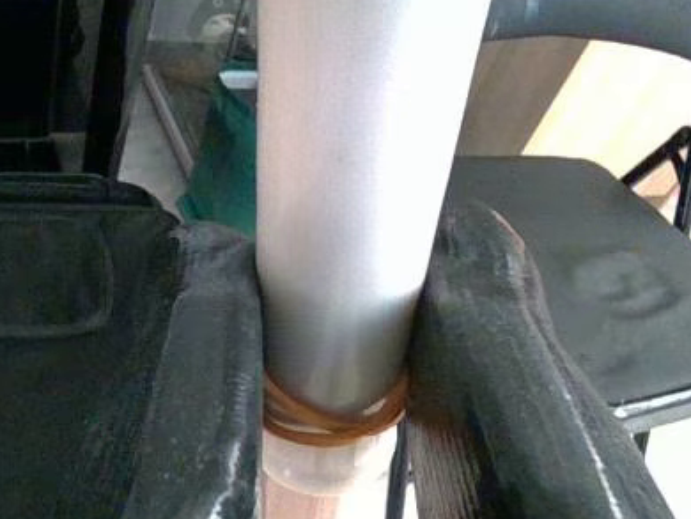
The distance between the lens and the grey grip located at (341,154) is 7.0 cm.
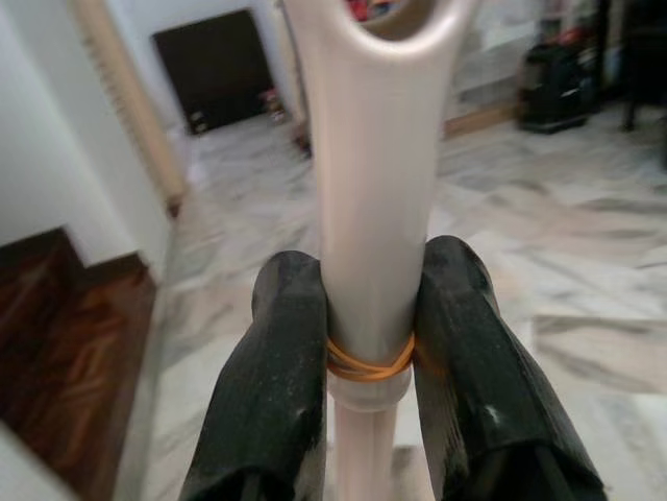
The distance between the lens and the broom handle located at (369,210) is 7.0 cm.
